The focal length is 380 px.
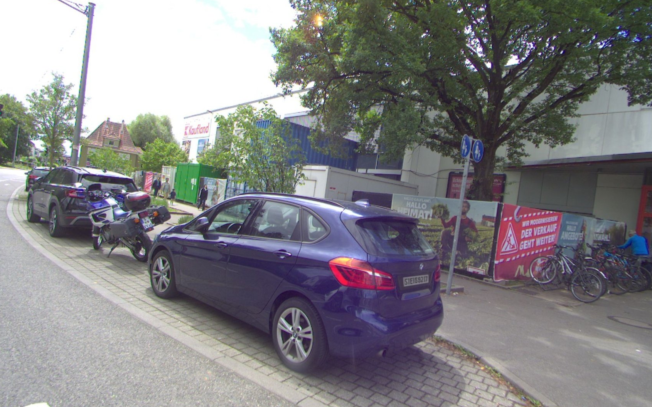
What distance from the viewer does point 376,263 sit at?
3.20 metres

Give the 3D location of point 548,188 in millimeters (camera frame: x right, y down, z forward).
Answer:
(12079, -775, 20565)

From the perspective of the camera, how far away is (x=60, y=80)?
60.5ft

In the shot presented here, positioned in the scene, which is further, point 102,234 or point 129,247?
point 102,234

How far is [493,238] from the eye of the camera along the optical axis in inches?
382

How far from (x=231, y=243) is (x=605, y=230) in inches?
626

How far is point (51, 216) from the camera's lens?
9073 millimetres

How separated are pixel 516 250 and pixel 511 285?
2.98 feet

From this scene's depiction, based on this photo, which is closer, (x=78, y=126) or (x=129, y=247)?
(x=129, y=247)

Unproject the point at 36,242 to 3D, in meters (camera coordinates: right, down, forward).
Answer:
(-6.13, 0.78, 8.06)

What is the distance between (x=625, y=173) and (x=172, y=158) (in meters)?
37.7

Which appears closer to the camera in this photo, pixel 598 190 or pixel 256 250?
pixel 256 250

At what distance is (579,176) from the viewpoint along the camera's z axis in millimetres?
19511

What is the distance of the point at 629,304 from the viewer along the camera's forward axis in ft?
29.9

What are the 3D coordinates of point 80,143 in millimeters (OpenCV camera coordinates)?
(-12253, -2873, 19085)

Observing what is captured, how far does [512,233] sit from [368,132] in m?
15.0

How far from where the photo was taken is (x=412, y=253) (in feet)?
12.0

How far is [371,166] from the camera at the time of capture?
88.8 feet

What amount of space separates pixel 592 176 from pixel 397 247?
19813 millimetres

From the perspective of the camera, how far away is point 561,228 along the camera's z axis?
11.8 m

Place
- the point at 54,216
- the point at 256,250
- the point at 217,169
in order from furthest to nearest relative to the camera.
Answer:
the point at 217,169, the point at 54,216, the point at 256,250

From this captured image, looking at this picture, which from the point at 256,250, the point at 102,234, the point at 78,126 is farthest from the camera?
the point at 78,126

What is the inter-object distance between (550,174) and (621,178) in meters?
3.16
